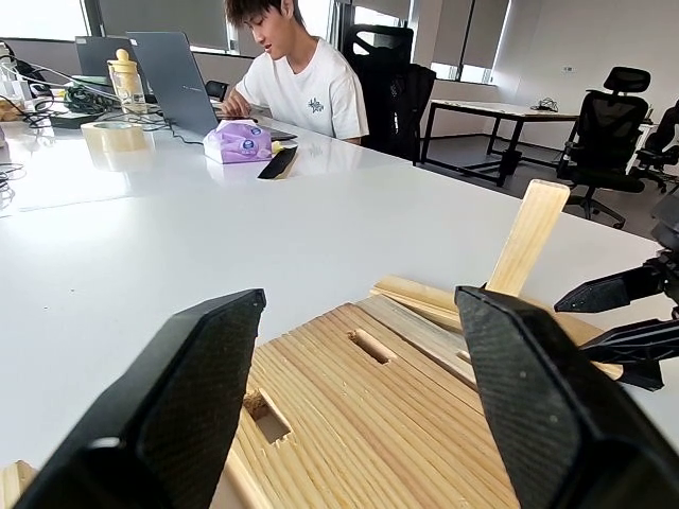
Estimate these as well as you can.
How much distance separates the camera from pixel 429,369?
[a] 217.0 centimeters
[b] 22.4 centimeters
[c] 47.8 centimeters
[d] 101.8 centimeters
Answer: [b] 22.4 centimeters
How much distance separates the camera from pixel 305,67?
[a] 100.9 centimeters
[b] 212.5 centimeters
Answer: [a] 100.9 centimeters
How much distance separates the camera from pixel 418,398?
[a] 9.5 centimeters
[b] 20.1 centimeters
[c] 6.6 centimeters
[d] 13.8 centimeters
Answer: [b] 20.1 centimeters
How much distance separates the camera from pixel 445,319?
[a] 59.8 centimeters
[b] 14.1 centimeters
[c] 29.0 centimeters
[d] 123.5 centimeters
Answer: [c] 29.0 centimeters
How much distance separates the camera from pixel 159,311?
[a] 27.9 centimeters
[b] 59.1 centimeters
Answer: [a] 27.9 centimeters
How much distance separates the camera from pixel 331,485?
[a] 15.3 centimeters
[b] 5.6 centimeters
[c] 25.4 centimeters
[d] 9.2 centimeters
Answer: [a] 15.3 centimeters
